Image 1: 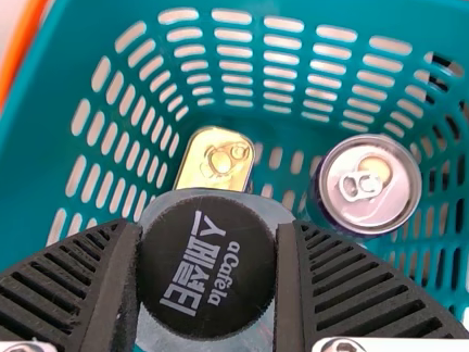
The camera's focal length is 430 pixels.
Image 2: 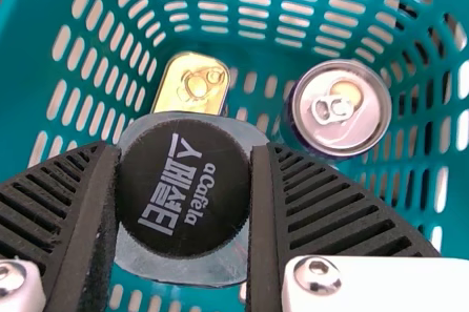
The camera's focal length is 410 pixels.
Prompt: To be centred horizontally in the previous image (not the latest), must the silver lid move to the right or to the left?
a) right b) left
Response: b

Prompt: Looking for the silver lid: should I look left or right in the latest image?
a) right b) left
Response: a

